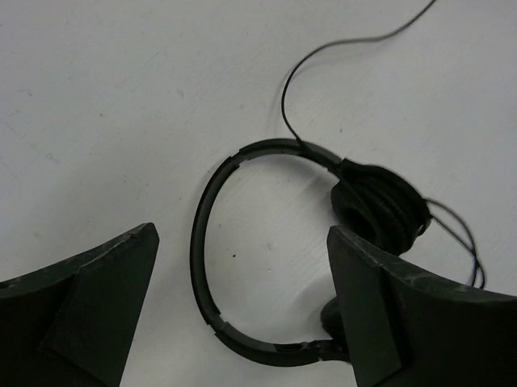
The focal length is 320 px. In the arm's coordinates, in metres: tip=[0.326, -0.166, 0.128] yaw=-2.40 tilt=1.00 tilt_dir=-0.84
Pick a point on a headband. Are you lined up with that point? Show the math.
Headband: at (197, 246)
Where the gripper would land, going straight down: (242, 231)
Gap right in the image ≈ -0.036 m
Gap up in the image ≈ -0.012 m
Image right, in the arm's axes = (cos(yaw), sin(yaw)) = (cos(-2.40), sin(-2.40)) = (-0.737, -0.675)
Image up, in the arm's axes = (-sin(yaw), cos(yaw)) = (0.675, -0.737)
Move = gap right × image right + gap up × image up = -0.036 × (-0.737, -0.675) + (-0.012) × (0.675, -0.737) = (0.018, 0.033) m
New position = tip + move = (0.326, -0.166) + (0.018, 0.033) = (0.344, -0.133) m
Distance to move = √(0.018² + 0.033²) = 0.038 m
Lined up (within 0.02 m)? 0.038 ≥ 0.02, so no
